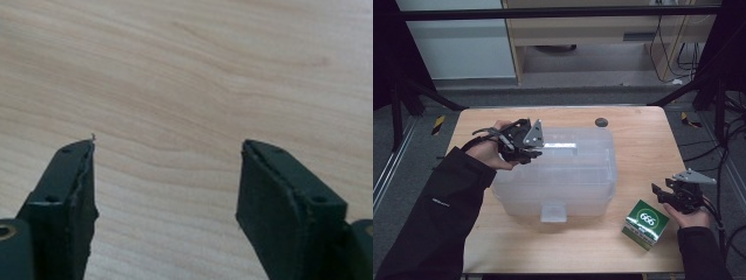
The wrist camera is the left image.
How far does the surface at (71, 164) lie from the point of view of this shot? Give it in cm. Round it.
9 centimeters
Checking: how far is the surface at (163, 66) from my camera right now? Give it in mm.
219 millimeters
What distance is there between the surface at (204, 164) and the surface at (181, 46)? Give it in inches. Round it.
3 inches
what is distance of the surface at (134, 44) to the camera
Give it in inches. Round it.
9 inches
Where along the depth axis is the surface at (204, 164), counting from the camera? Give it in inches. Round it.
7 inches
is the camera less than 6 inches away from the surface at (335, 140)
nope
